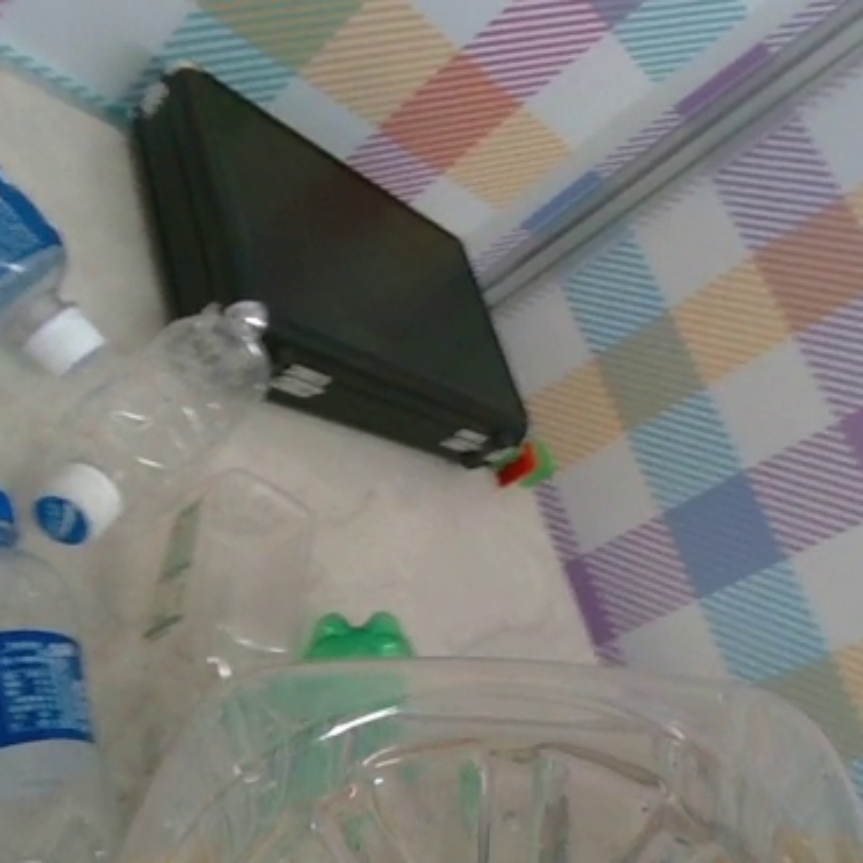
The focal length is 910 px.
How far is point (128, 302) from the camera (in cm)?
51.6
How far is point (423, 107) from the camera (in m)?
0.711
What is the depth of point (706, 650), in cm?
82.5
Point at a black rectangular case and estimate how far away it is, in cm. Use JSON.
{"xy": [383, 344], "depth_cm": 58.9}
